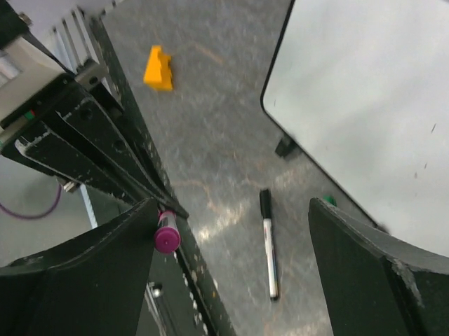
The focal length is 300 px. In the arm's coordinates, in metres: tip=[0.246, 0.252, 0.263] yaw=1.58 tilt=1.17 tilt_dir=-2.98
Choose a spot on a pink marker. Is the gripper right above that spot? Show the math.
Pink marker: at (167, 237)
Spot straight below the gripper: (308, 229)
Gap right in the picture: about -0.020 m
Gap up in the picture: about -0.017 m
Picture right, in the arm's axes = (cos(yaw), sin(yaw)) = (cos(1.58), sin(1.58)) = (-0.009, 1.000)
Picture up, in the arm's axes = (-sin(yaw), cos(yaw)) = (-1.000, -0.009)
Move = gap right * picture right + gap up * picture up = -0.020 * (-0.009, 1.000) + (-0.017) * (-1.000, -0.009) = (0.017, -0.020) m
Target = tip + move = (0.246, 0.252) + (0.017, -0.020) = (0.263, 0.232) m
Distance to move = sqrt(0.017^2 + (-0.020)^2) = 0.026 m
Lined up (within 0.02 m)? 0.026 >= 0.02, so no
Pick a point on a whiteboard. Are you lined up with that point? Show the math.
Whiteboard: at (400, 89)
Spot straight below the gripper: (308, 229)
Gap right in the picture: about 0.104 m
Gap up in the picture: about 0.110 m
Picture right, in the arm's axes = (cos(yaw), sin(yaw)) = (cos(1.58), sin(1.58)) = (-0.009, 1.000)
Picture up, in the arm's axes = (-sin(yaw), cos(yaw)) = (-1.000, -0.009)
Move = gap right * picture right + gap up * picture up = 0.104 * (-0.009, 1.000) + 0.110 * (-1.000, -0.009) = (-0.111, 0.103) m
Target = tip + move = (0.246, 0.252) + (-0.111, 0.103) = (0.135, 0.355) m
Distance to move = sqrt((-0.111)^2 + 0.103^2) = 0.151 m
Lined up (within 0.02 m)? 0.151 >= 0.02, so no
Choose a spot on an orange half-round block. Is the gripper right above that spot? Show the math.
Orange half-round block: at (158, 75)
Spot straight below the gripper: (308, 229)
Gap right in the picture: about -0.220 m
Gap up in the picture: about 0.252 m
Picture right, in the arm's axes = (cos(yaw), sin(yaw)) = (cos(1.58), sin(1.58)) = (-0.009, 1.000)
Picture up, in the arm's axes = (-sin(yaw), cos(yaw)) = (-1.000, -0.009)
Move = gap right * picture right + gap up * picture up = -0.220 * (-0.009, 1.000) + 0.252 * (-1.000, -0.009) = (-0.250, -0.222) m
Target = tip + move = (0.246, 0.252) + (-0.250, -0.222) = (-0.004, 0.030) m
Distance to move = sqrt((-0.250)^2 + (-0.222)^2) = 0.334 m
Lined up (within 0.02 m)? 0.334 >= 0.02, so no
